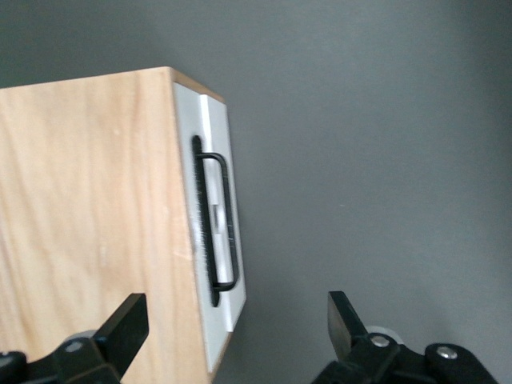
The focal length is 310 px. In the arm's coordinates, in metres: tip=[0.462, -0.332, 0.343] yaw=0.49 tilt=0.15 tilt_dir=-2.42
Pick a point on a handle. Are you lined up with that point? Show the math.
Handle: pixel (226, 217)
Spot straight below the gripper: (284, 206)
Offset right in the image ~ -0.065 m
Offset up in the image ~ 0.008 m (measured parallel to the ground, though from here the point appears below the landing spot)
Image right, in the arm's axes = (cos(yaw), sin(yaw)) = (cos(0.49), sin(0.49)) = (0.882, 0.471)
Image up, in the arm's axes = (-sin(yaw), cos(yaw)) = (-0.471, 0.882)
Move = offset right * image right + offset up * image up = -0.065 * (0.882, 0.471) + 0.008 * (-0.471, 0.882) = (-0.061, -0.024) m
Goal = tip + move = (0.462, -0.332) + (-0.061, -0.024) = (0.401, -0.356) m
Distance to move = sqrt((-0.061)**2 + (-0.024)**2) = 0.066 m
Lined up (within 0.02 m)? 0.066 >= 0.02, so no
